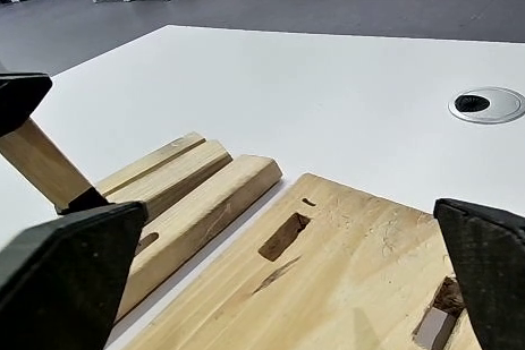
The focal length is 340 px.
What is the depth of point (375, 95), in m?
0.331
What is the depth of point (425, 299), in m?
0.143
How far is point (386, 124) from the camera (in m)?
0.294
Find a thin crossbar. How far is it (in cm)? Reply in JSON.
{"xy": [43, 167], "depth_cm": 22.1}
